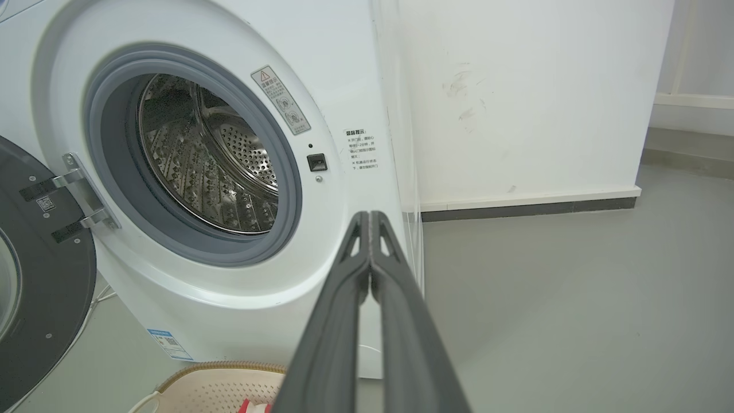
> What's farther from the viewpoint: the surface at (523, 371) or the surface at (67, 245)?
The surface at (523, 371)
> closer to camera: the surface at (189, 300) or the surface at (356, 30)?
The surface at (356, 30)
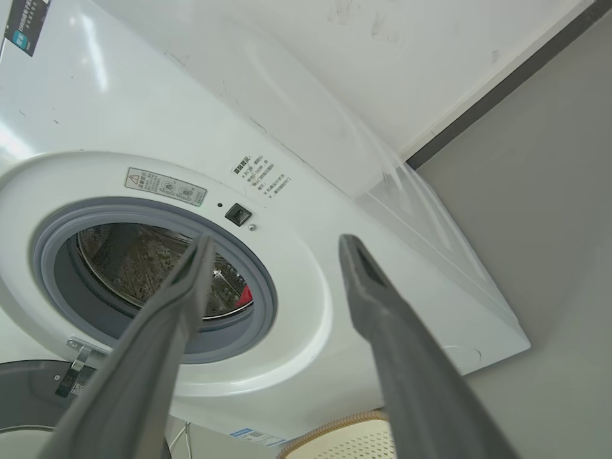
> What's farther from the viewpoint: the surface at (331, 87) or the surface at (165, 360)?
The surface at (331, 87)
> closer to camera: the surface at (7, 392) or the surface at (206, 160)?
The surface at (206, 160)
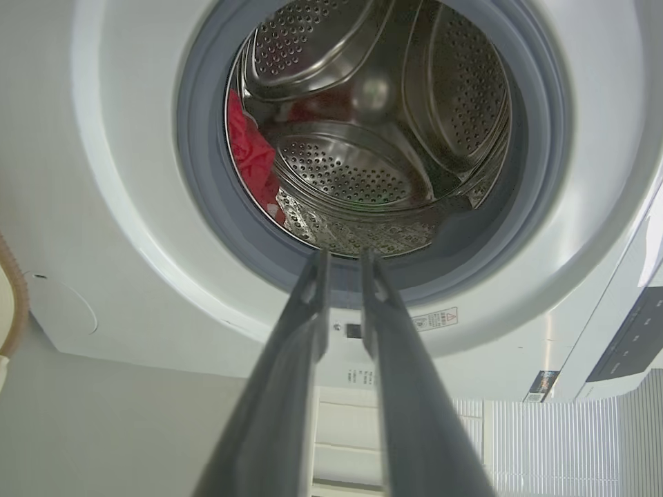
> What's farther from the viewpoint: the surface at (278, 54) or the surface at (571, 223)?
The surface at (278, 54)
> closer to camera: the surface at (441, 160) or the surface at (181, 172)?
The surface at (181, 172)
